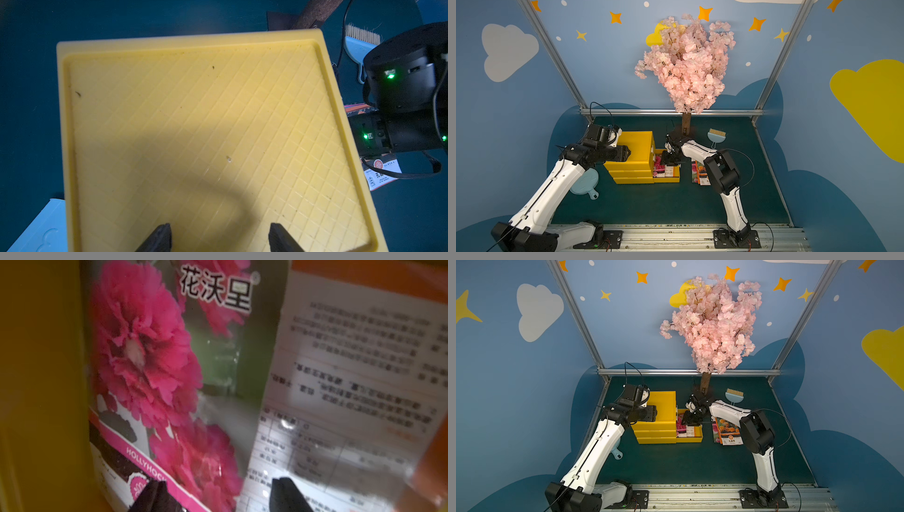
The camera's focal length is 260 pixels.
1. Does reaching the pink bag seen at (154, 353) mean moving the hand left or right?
left
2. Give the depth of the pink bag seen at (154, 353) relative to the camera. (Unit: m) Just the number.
0.115
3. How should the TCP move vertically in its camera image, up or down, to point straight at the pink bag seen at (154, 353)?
up
